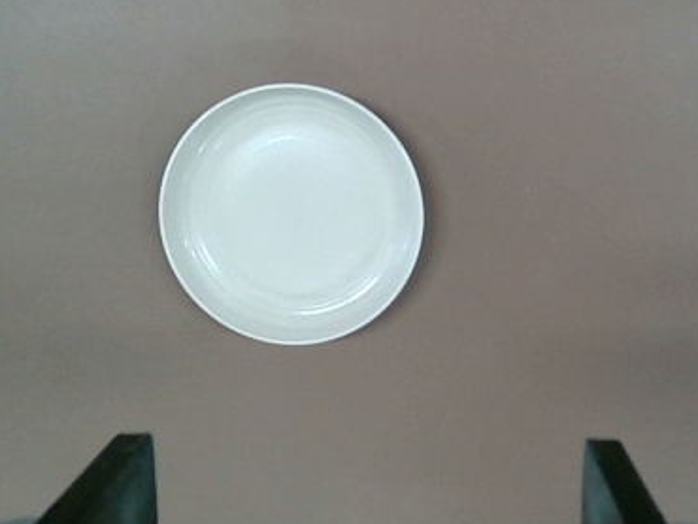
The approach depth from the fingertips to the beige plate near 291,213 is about 40.6 centimeters.
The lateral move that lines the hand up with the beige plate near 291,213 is 8.8 centimeters to the left.
